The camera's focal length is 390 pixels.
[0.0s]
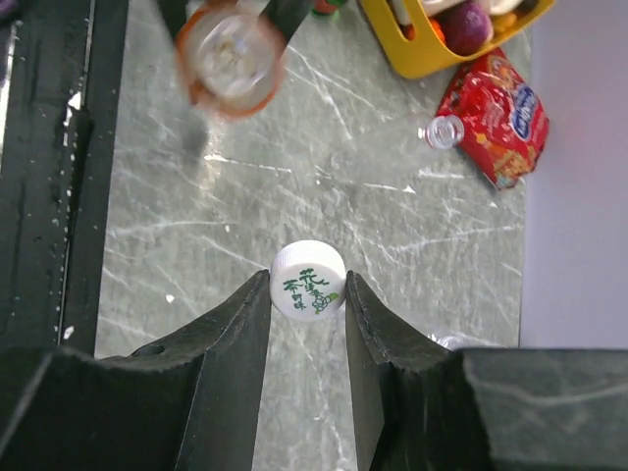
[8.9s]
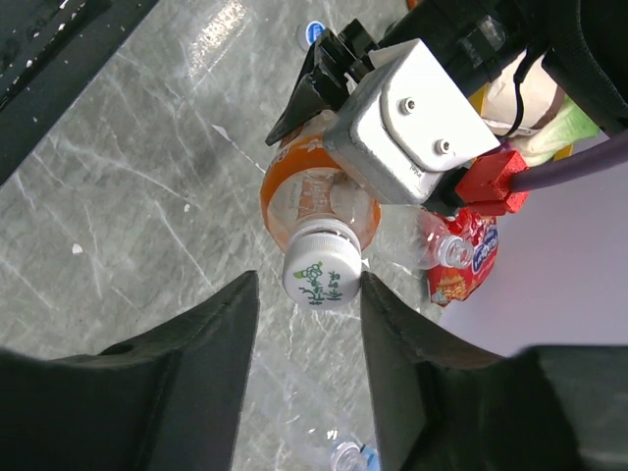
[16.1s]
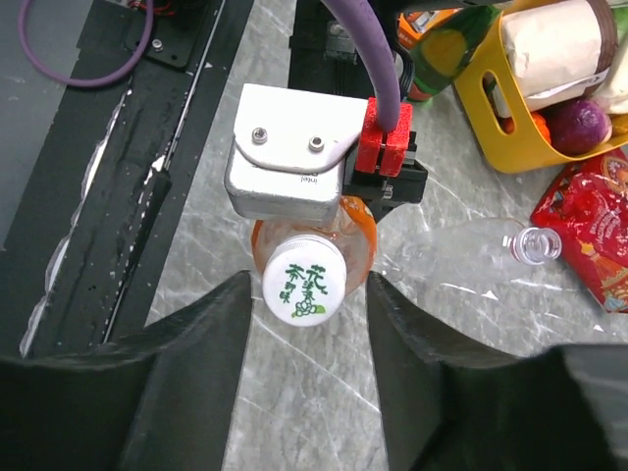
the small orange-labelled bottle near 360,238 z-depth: 6.9 inches.
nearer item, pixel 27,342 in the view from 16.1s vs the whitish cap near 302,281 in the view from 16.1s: The whitish cap near 302,281 in the view from 16.1s.
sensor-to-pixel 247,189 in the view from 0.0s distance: 19.5 inches.
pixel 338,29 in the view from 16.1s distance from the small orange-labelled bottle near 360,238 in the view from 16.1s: 3.9 inches.
